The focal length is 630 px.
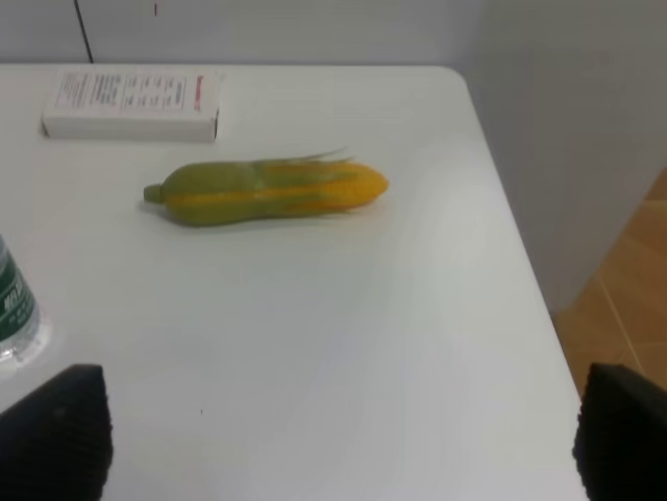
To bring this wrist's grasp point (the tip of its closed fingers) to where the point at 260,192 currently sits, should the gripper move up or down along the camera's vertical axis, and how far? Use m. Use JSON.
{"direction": "up", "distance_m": 0.079}

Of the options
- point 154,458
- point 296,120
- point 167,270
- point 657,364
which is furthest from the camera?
point 657,364

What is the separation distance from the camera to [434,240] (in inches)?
20.60

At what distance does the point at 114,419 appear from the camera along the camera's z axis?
16.08 inches

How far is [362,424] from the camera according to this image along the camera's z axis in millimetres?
416

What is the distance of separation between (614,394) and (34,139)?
1.882 feet

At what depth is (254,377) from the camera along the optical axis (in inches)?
17.04

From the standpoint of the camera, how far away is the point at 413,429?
1.363 feet

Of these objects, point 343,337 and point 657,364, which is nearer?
point 343,337

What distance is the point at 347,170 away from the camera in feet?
1.67

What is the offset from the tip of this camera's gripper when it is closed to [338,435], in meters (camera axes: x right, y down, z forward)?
(0.000, 0.087, 0.290)

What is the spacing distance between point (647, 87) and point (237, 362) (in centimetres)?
64.5

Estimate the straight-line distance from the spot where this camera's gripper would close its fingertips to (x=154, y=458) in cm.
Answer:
31.2

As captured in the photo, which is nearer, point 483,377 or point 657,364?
point 483,377

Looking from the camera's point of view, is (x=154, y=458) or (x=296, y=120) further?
(x=296, y=120)

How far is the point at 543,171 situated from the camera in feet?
2.95

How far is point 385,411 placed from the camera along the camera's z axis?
422 millimetres

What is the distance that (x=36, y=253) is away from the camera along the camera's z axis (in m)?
0.49

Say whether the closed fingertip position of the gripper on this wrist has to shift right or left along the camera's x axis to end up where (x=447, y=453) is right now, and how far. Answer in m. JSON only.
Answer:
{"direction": "right", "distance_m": 0.070}

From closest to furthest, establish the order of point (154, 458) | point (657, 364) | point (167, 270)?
point (154, 458)
point (167, 270)
point (657, 364)

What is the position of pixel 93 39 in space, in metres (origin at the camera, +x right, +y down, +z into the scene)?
(-0.233, -0.211, 0.622)

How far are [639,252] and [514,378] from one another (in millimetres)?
1242

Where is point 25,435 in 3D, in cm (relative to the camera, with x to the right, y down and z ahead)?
(-4.3, 2.5, 8.9)

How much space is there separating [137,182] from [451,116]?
31.0cm

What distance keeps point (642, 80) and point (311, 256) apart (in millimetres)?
531

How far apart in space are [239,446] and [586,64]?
60.1cm

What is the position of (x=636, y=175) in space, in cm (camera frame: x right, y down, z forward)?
(45.6, -11.8, 94.9)
